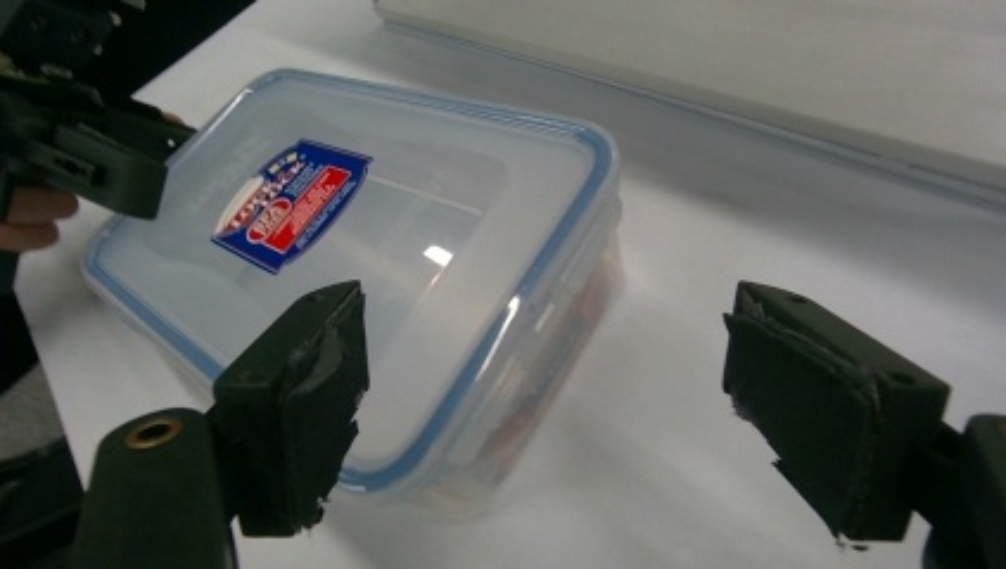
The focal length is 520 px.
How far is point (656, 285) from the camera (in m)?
0.201
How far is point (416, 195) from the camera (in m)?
0.159
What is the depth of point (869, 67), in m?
0.206
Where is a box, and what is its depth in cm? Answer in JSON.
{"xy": [437, 197], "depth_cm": 15.6}
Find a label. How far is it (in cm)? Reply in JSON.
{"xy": [288, 205], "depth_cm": 17.3}
